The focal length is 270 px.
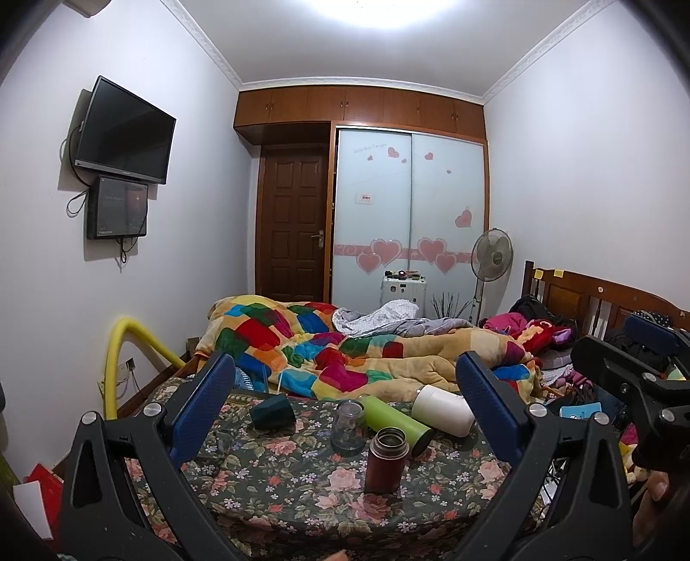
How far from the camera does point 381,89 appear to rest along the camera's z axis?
2.137 meters

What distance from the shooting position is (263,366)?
2.543ft

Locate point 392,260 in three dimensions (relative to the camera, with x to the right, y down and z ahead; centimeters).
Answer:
(43.2, -16.0, 243.5)

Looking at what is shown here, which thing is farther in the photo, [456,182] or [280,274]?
[280,274]

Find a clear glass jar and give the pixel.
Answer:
[349,426]

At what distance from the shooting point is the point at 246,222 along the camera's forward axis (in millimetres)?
2933

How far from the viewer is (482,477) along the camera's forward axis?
1.083 feet

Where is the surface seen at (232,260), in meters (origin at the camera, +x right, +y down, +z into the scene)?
(-1.206, -0.183, 2.628)

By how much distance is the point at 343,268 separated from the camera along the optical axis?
8.091 ft

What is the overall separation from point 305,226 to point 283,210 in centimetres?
33.8

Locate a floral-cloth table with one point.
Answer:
(275, 488)

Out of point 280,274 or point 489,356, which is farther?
point 280,274

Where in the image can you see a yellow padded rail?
(116,358)

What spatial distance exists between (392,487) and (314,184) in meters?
2.995

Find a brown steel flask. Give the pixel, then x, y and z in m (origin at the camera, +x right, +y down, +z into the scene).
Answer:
(386,459), at (0.057, 0.254, 0.306)

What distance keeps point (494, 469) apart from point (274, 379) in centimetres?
68.1

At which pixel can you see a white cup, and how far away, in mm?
(445, 410), 458 mm

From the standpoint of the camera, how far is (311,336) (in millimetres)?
1174

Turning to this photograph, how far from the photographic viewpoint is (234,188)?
2.524 m

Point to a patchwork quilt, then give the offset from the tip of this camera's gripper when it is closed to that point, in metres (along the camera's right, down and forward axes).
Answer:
(327, 345), offset (-0.073, 0.239, 0.924)

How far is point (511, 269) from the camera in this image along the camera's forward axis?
1942 mm

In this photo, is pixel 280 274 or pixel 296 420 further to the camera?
pixel 280 274

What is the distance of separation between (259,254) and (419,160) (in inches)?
82.16
